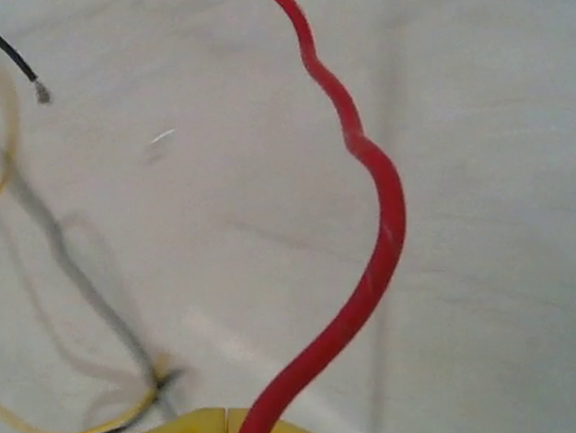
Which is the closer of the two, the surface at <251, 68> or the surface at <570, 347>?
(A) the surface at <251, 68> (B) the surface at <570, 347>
B
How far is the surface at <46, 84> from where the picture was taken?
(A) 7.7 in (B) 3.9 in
A
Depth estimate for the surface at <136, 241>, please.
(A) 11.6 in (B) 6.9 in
B
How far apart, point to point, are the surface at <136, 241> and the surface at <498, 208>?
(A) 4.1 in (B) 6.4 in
A
